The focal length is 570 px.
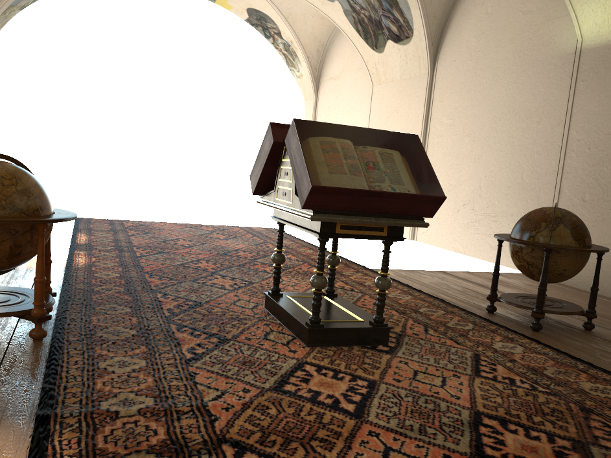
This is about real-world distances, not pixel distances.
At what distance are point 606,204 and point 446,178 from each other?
4.67 meters

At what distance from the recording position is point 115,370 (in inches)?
159

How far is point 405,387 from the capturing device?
4.21 m

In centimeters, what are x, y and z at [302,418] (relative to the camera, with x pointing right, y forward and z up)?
(-2, 353, -117)

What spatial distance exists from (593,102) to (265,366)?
7925mm

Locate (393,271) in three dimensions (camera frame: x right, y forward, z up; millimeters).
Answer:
(1469, 9541, -714)

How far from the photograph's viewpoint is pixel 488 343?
5625 mm

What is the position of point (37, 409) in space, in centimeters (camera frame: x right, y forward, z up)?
(-155, 332, -105)

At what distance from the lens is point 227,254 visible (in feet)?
31.4

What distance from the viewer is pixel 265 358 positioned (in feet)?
15.0

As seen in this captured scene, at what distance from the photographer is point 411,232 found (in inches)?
579

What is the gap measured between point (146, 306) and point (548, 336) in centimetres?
430

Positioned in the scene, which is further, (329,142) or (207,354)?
(329,142)

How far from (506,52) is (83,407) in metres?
11.0

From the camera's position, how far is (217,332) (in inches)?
203

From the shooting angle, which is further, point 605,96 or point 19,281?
point 605,96

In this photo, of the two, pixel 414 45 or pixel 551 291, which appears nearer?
pixel 551 291

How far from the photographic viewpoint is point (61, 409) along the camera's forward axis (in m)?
3.34

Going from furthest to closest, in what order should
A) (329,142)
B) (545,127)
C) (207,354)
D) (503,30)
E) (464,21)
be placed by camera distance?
(464,21) > (503,30) > (545,127) > (329,142) > (207,354)

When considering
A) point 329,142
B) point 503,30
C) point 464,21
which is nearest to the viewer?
point 329,142

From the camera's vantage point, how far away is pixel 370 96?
57.5 ft

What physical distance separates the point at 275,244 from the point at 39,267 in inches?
276

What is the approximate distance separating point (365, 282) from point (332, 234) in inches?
136
